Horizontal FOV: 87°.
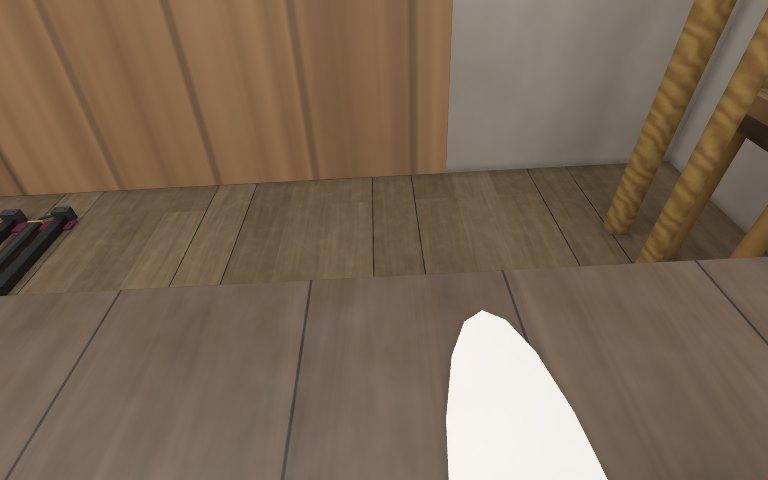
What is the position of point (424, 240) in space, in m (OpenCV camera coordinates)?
(0.154, 0.002, 1.538)

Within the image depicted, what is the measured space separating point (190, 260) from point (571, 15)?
1.66 metres

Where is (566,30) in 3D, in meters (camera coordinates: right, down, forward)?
(0.676, -0.776, 1.493)

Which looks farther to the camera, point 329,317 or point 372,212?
point 372,212

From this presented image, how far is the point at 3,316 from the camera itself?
0.36 meters

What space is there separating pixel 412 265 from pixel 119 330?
3.751 ft

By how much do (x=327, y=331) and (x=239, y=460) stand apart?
0.11 metres

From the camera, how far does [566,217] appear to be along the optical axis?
1.60 m

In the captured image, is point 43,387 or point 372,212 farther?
point 372,212

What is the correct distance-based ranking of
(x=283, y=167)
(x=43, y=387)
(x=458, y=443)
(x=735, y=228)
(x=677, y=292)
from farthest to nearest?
(x=735, y=228)
(x=283, y=167)
(x=677, y=292)
(x=43, y=387)
(x=458, y=443)

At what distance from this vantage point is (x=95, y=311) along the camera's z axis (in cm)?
36.2

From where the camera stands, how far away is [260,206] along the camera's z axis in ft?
5.74

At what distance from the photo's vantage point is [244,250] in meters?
1.54

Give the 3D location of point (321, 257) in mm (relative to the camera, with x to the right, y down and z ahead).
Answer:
(-231, 65, 1492)

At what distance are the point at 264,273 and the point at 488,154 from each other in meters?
1.10

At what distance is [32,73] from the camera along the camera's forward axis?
422 millimetres

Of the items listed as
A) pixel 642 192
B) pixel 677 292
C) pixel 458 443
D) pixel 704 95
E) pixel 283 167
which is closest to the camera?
pixel 458 443

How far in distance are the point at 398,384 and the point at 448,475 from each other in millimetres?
68

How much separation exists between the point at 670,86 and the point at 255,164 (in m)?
1.24

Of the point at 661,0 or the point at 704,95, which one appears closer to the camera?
the point at 661,0

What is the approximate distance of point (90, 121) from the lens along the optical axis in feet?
1.48

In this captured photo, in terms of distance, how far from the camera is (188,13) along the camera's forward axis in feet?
1.30

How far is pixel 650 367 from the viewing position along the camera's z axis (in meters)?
0.30
